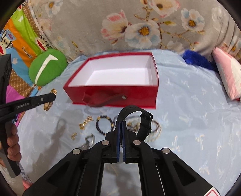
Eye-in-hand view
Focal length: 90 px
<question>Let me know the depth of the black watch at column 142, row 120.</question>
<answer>approximately 14.2 cm</answer>
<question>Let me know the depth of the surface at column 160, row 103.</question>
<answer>approximately 29.2 cm</answer>
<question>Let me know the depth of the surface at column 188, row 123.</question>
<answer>approximately 22.5 cm</answer>
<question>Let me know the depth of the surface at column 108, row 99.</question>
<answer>approximately 26.3 cm</answer>
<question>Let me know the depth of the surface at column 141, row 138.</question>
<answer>approximately 14.2 cm</answer>
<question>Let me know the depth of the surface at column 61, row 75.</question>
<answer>approximately 57.7 cm</answer>
